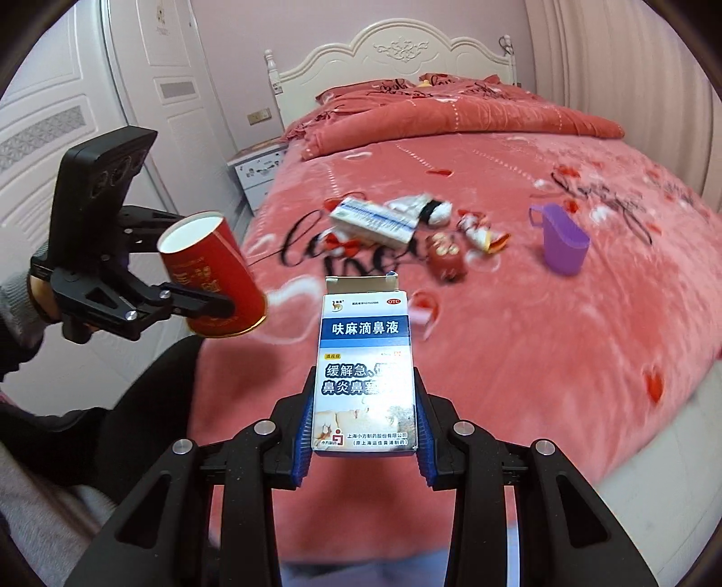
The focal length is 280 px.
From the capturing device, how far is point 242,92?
140.5 cm

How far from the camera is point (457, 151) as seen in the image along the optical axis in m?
0.66

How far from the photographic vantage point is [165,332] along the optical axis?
0.85 metres

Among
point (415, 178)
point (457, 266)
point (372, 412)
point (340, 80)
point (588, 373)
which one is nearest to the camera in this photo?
point (372, 412)

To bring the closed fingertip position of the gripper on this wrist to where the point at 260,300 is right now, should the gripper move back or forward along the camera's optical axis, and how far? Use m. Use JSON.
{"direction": "forward", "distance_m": 0.070}

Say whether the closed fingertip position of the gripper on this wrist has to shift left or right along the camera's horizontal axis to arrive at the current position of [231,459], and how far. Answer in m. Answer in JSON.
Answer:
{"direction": "left", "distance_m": 0.036}

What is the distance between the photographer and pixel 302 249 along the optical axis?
0.41 metres

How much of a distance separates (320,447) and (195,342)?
1.021ft

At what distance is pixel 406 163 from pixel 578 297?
51.8cm

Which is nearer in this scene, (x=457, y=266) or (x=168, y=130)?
(x=457, y=266)

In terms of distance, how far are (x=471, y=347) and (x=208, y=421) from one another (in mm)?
263

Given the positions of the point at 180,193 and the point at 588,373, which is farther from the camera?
the point at 180,193

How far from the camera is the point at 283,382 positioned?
0.25 metres

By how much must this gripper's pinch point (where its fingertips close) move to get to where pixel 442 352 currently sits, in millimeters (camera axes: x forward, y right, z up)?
(111, 73, -5)

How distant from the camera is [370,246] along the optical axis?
1.254 feet

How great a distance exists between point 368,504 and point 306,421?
0.14 metres

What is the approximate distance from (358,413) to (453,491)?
5.80 inches

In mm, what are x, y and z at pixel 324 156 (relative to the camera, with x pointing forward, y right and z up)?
(806, -114, 486)

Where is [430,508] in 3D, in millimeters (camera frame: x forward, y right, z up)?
(166, 54, -153)

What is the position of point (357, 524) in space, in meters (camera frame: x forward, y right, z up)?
(0.167, -0.002, -0.168)

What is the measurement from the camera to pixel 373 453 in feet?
0.28

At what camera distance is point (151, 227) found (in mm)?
182

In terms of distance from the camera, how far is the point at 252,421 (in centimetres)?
22.2

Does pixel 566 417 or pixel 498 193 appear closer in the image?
pixel 566 417

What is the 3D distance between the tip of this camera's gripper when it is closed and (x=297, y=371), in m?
0.14

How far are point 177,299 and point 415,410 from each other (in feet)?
0.50

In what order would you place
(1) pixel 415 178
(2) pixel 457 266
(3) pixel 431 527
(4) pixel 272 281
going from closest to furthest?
(3) pixel 431 527 → (2) pixel 457 266 → (4) pixel 272 281 → (1) pixel 415 178
